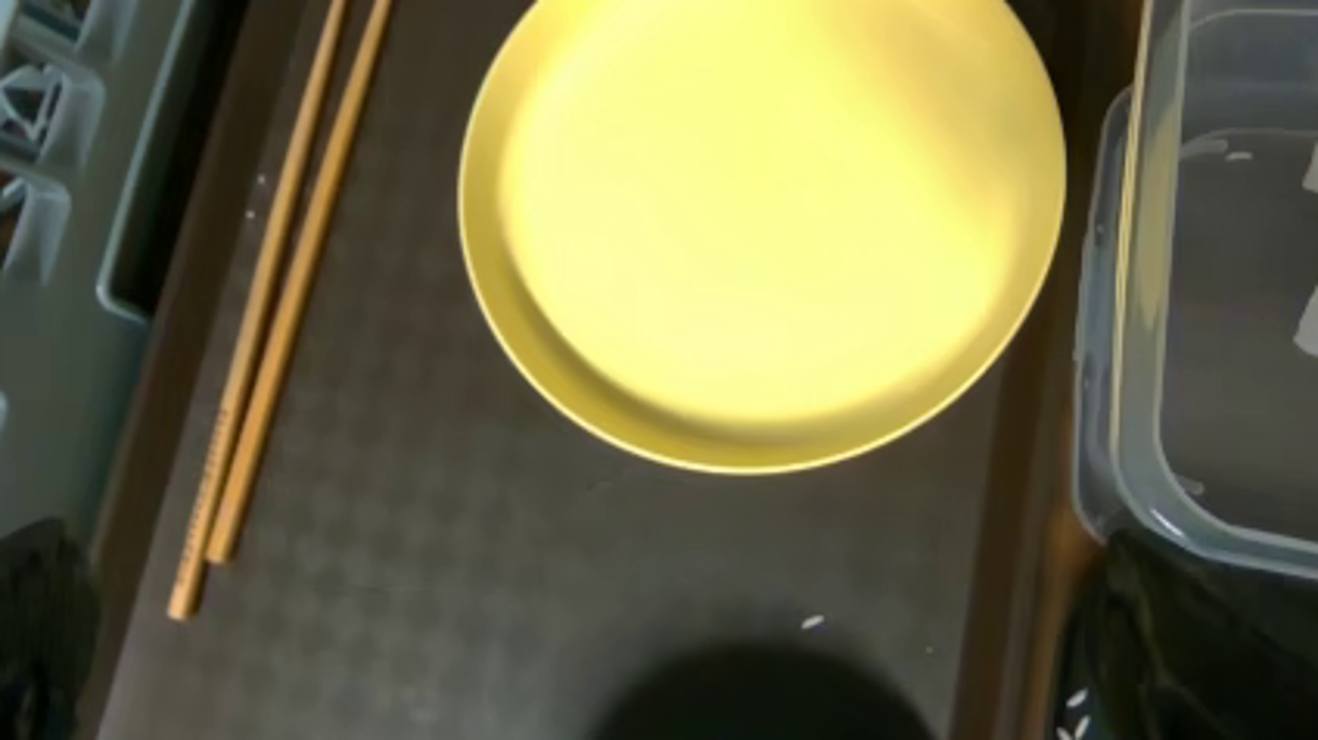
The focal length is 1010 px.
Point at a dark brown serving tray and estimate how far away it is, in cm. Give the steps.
Location: (480, 579)
Opposite edges: (159, 325), (1066, 358)
Size in pixels = √((1066 − 159)² + (358 − 325)²) = 908 px
Physical size ≈ 30.8 cm
Depth = focal length × physical size / size in pixels = 1010 × 30.8 / 908 = 34.3 cm
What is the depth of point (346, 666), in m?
0.330
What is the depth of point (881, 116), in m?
0.320
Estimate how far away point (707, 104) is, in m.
0.338
